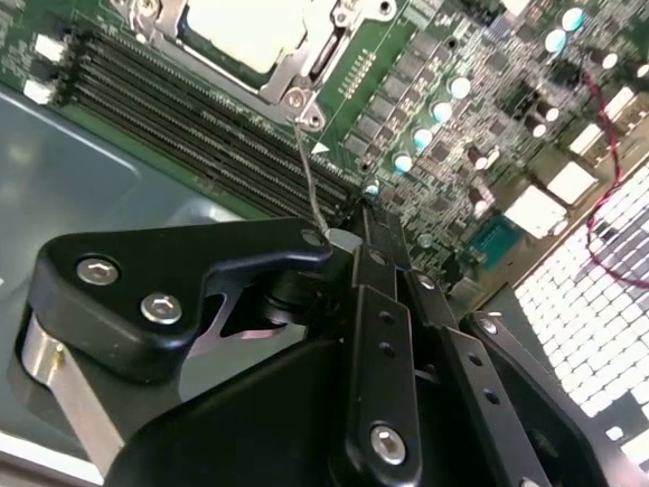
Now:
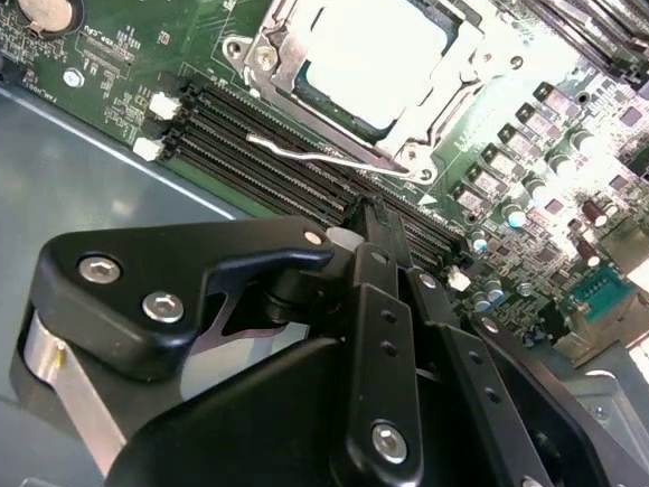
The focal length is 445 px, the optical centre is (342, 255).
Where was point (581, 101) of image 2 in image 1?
[451, 46]
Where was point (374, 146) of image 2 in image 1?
[259, 91]
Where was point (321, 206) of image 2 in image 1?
[217, 155]
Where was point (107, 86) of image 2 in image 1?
[2, 34]
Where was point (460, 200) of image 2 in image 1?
[349, 147]
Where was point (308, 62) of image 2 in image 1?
[187, 6]
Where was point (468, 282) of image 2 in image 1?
hidden
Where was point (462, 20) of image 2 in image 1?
out of view
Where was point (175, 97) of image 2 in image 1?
[59, 39]
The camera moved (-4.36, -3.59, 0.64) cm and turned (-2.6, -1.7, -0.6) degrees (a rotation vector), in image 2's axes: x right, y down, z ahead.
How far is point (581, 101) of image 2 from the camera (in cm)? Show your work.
Same point in image 1: (451, 46)
Lens distortion: small
With the camera's turn undone = (451, 46) rotated by (2.6, 1.7, 0.6) degrees = (470, 20)
Parallax in x = 470 - 581 = -111 px
Pixels from centre = 470 - 342 = 128 px
Depth = (focal length * move right - pixels from centre * move ahead) / parallax = (445 * (-4.36) - 128 * 0.64) / (-111) = (-1940.2 - 81.92) / (-111) = -2022.12 / (-111) = 18.2 cm
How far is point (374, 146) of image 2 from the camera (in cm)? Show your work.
Same point in image 1: (259, 91)
Lens distortion: small
With the camera's turn undone = (259, 91) rotated by (2.6, 1.7, 0.6) degrees = (273, 68)
Parallax in x = 273 - 374 = -101 px
Pixels from centre = 273 - 342 = -69 px
Depth = (focal length * move right - pixels from centre * move ahead) / parallax = (445 * (-4.36) - (-69) * 0.64) / (-101) = (-1940.2 - (-44.16)) / (-101) = -1896.04 / (-101) = 18.8 cm
